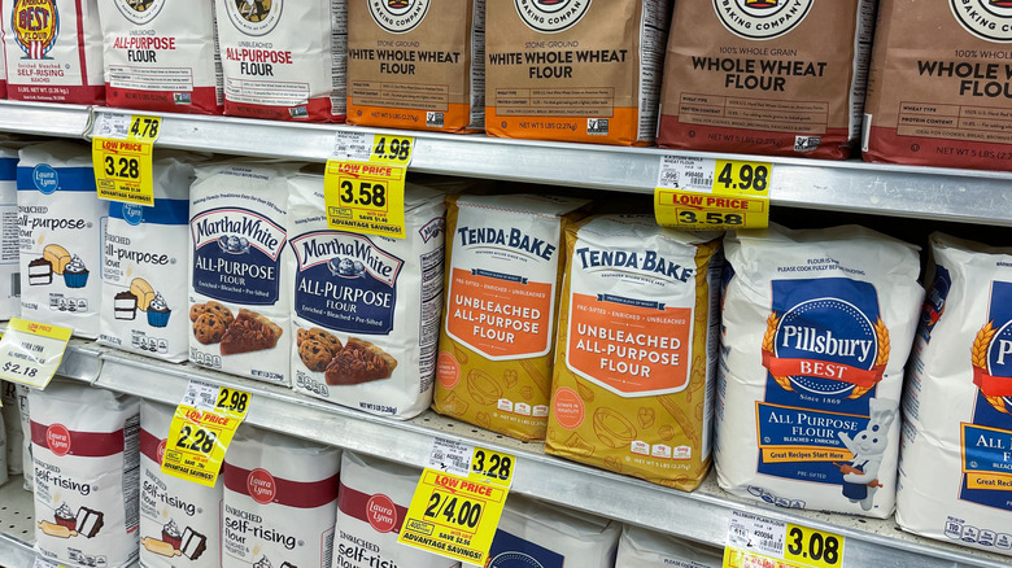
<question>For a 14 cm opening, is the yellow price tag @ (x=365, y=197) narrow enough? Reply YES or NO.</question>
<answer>YES</answer>
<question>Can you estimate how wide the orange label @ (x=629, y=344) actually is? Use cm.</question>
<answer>I'd estimate 11.2 cm.</answer>
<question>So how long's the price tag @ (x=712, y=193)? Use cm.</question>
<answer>My estimate is 9.3 cm.</answer>
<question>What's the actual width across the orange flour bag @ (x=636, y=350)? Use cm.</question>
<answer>About 14.0 cm.</answer>
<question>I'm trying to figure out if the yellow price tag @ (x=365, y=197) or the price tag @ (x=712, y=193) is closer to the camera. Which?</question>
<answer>The price tag is nearer the lens.</answer>
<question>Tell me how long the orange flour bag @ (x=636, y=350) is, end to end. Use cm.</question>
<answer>About 23.3 cm.</answer>
